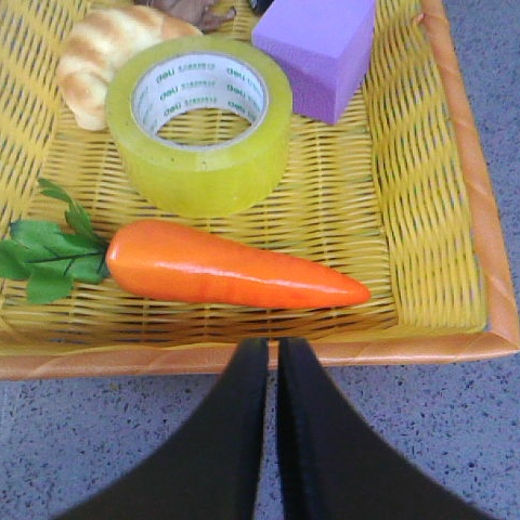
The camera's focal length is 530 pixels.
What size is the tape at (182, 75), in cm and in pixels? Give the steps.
Physical span ≈ 10.4 cm
Edges: (108, 126), (289, 126)
Span in the image = 289 - 108 = 181 px
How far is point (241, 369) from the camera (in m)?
0.096
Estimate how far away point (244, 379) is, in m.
0.092
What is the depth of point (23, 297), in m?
0.291
